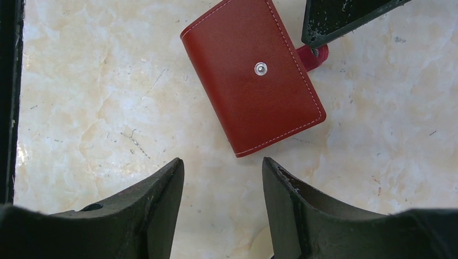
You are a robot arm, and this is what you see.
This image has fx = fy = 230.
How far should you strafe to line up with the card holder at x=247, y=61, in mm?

right: 17 millimetres

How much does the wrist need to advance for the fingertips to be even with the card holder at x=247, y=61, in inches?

approx. 2.4 inches

